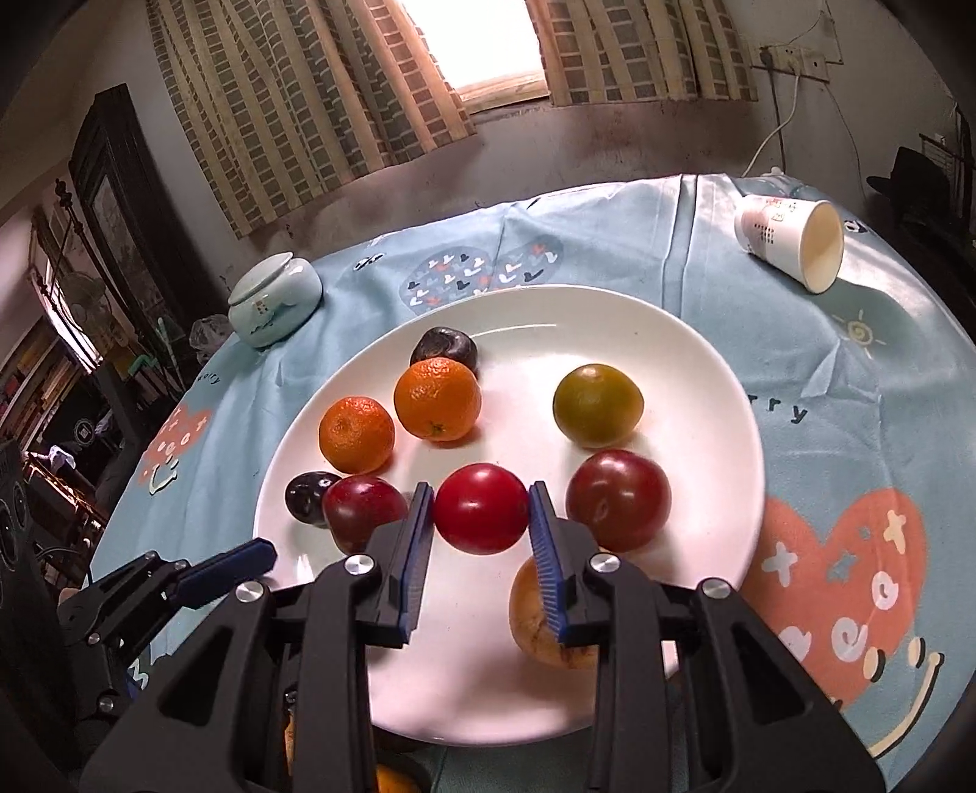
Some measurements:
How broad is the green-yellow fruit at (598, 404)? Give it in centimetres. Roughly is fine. Just about 4 cm.
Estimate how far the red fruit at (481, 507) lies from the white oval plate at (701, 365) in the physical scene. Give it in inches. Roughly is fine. My estimate is 5 in.
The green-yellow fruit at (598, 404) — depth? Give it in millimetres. It's 156 mm away.
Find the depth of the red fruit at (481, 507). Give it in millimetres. Maybe 111 mm.
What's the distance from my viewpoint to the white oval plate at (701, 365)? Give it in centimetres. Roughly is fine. That's 16 cm.
